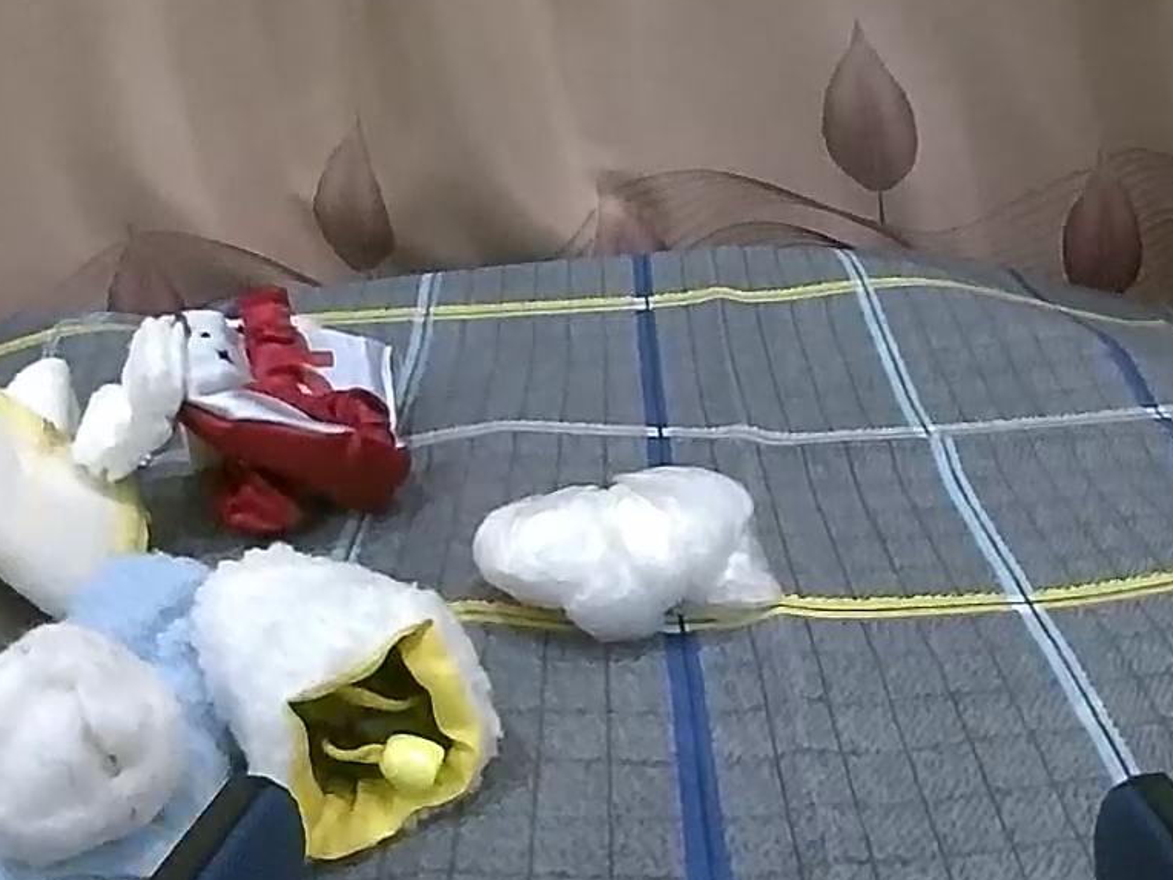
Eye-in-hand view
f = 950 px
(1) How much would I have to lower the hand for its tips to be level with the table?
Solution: I'd estimate 60mm.
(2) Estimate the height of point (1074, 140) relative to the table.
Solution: It's 93mm up.
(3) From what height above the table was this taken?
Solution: It's 157mm up.
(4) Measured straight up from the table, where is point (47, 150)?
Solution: Its height is 113mm.
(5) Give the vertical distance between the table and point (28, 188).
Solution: Its height is 93mm.
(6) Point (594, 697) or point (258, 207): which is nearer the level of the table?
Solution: It's point (594, 697).
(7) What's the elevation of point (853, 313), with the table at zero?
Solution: Its height is 18mm.
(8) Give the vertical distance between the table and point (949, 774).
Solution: It's 0mm up.
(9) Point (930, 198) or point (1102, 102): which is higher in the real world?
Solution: It's point (1102, 102).
